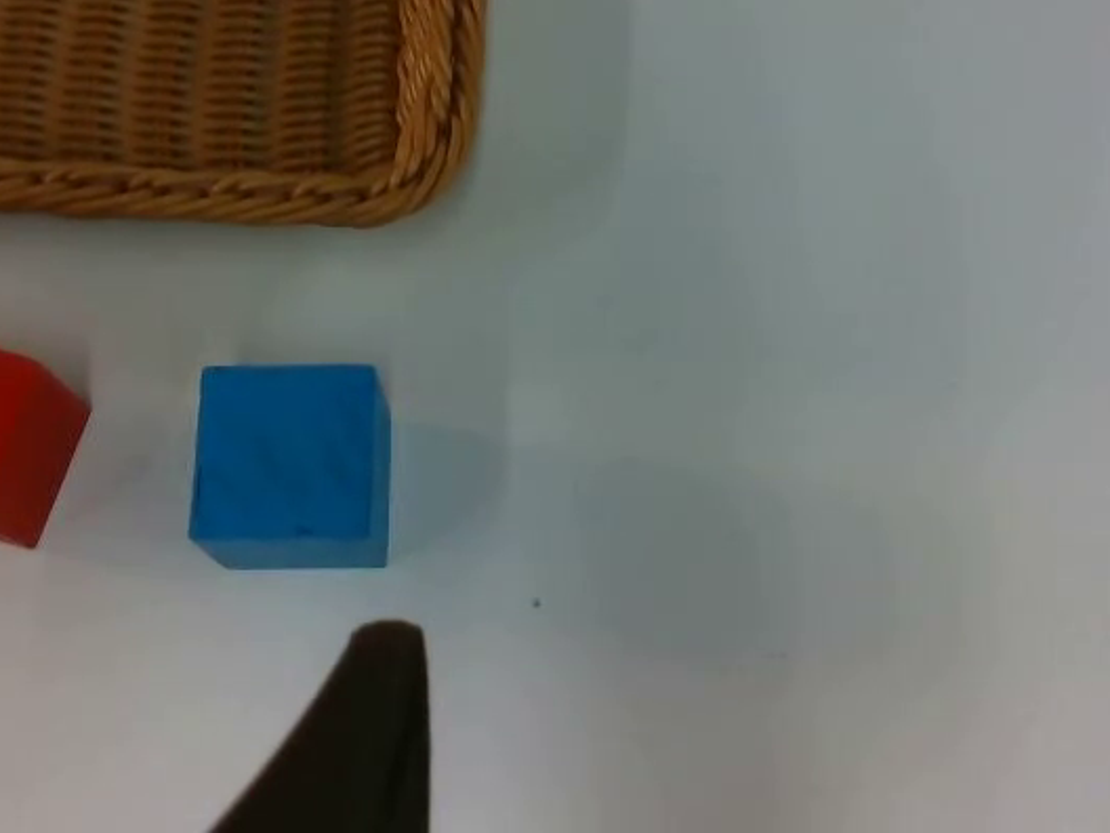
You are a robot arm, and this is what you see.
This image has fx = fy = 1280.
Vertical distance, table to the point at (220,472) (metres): 0.050
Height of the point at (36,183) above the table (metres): 0.058
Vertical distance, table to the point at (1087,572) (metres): 0.000
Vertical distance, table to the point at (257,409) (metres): 0.050
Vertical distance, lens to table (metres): 0.384
